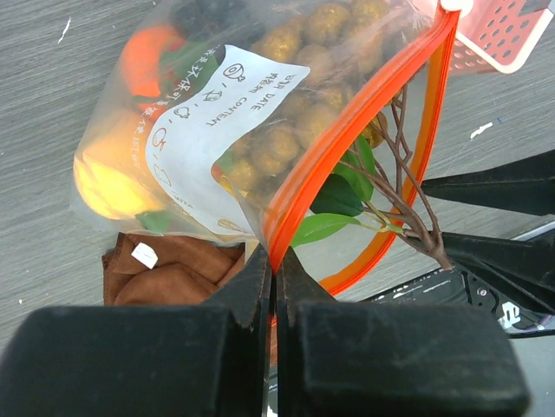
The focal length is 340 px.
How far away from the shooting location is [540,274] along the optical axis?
0.144 m

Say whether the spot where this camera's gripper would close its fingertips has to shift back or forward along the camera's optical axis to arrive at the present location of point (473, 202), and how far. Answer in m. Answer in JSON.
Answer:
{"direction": "forward", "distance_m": 0.047}

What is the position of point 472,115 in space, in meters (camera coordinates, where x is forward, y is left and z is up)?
(0.396, -0.228, 0.110)

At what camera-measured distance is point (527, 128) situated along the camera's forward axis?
1.356 ft

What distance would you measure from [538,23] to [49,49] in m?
0.435

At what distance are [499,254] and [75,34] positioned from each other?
37.0 centimetres

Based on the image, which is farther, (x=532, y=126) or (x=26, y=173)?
(x=532, y=126)

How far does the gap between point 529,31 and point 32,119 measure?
18.05 inches

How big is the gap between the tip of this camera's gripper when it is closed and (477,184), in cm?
11.5

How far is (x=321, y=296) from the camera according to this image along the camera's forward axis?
0.088 m

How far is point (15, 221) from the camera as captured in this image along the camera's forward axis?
0.329 meters

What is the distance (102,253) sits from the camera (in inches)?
13.83

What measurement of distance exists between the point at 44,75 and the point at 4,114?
0.051 m

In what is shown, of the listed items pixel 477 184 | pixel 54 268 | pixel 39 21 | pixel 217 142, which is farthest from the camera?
pixel 54 268

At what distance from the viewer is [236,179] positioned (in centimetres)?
13.6

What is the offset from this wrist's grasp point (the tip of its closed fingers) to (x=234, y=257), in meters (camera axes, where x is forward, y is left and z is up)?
(0.211, 0.044, -0.033)

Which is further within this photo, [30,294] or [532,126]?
[532,126]

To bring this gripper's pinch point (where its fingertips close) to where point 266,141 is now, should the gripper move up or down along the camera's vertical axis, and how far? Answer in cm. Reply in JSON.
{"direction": "up", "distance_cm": 4.4}

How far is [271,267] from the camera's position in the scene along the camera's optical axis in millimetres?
114

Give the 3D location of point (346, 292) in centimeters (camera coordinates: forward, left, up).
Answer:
(41.7, -8.4, -10.0)

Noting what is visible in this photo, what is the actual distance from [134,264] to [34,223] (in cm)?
10.6

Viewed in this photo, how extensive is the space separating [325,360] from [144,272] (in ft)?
1.125

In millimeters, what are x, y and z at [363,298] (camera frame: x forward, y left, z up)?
(422, -107, -109)

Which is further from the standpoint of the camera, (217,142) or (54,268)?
(54,268)

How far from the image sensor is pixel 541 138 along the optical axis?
1.379ft

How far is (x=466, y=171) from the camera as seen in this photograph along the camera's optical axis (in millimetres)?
411

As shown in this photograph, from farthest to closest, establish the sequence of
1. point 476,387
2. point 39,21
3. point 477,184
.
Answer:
point 39,21 → point 477,184 → point 476,387
